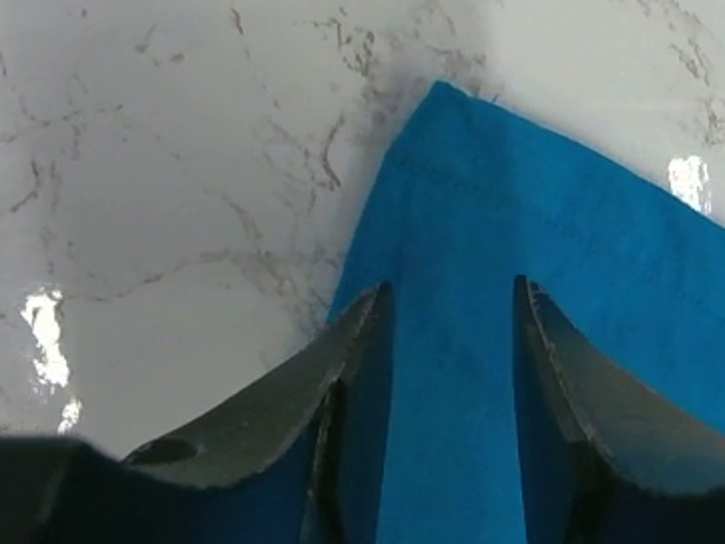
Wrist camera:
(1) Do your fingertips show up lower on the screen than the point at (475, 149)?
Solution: yes
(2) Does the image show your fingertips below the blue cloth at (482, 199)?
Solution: yes
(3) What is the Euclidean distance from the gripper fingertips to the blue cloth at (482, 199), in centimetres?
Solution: 2.5
